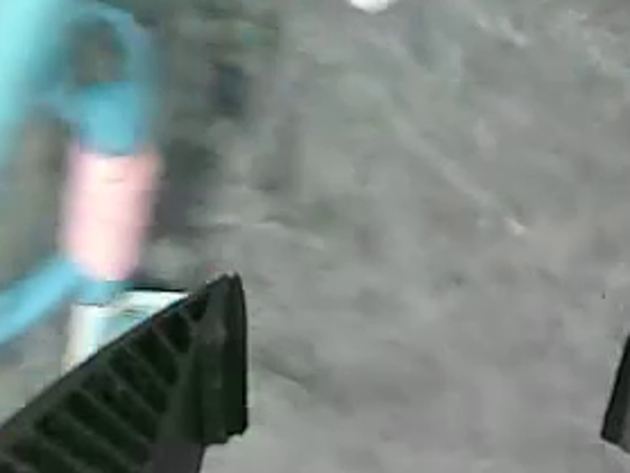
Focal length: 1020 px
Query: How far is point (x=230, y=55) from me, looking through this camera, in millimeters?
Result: 216 mm
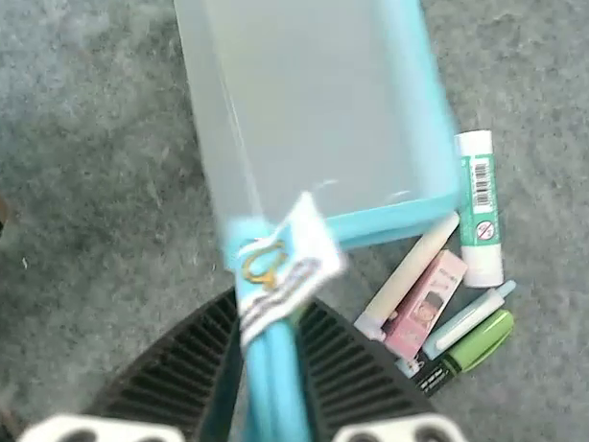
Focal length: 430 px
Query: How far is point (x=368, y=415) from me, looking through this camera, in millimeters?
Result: 82 mm
